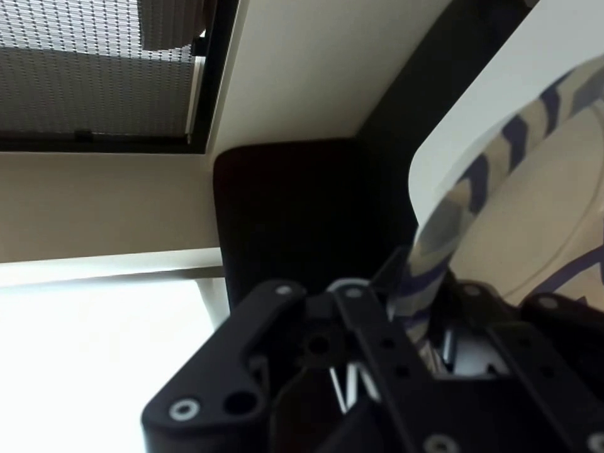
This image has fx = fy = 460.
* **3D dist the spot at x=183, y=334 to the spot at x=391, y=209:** 546 mm
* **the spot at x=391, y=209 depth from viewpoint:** 1011 mm
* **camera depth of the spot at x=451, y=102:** 812 mm
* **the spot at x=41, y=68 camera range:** 873 mm
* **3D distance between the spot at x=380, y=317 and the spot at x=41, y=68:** 960 mm
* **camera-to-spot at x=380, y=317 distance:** 112 mm
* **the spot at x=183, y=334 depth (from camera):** 1057 mm
